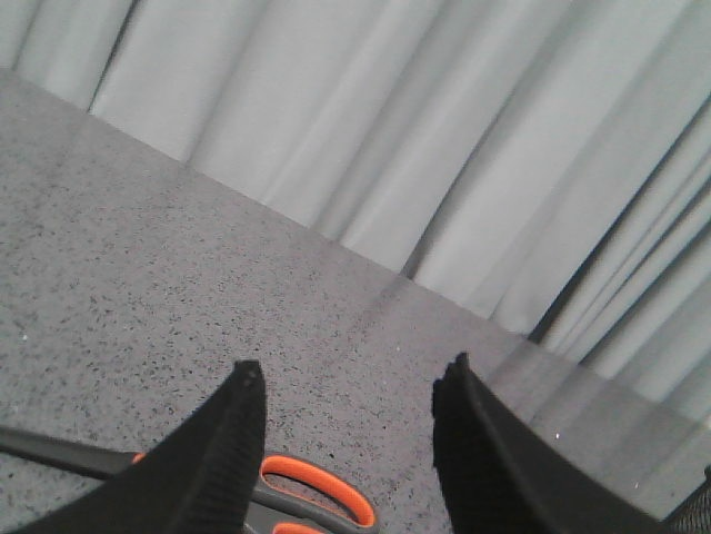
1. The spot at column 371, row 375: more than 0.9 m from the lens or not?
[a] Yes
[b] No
b
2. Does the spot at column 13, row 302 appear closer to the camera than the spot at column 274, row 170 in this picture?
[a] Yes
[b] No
a
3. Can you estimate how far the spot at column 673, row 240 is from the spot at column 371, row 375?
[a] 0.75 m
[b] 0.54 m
b
